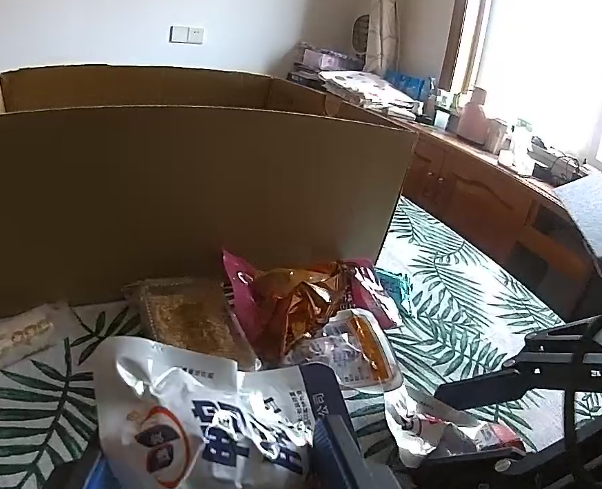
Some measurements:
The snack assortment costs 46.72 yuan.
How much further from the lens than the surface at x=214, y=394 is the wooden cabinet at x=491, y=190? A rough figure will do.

Approx. 123cm

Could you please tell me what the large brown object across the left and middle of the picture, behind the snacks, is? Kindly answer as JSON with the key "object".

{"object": "cardboard box"}

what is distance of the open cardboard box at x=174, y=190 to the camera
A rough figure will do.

Approx. 23cm

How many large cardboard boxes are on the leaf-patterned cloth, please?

Just one

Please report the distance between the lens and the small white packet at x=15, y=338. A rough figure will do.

Approx. 18cm

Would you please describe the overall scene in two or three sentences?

Several packaged items lie on a surface covered with a white cloth patterned with green leaves, in front of a big brown container. Black gripper parts reach in from the lower right. In the background, a wooden cabinet with assorted items on top stands near a bright window.

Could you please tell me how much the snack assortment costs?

46.72 yuan

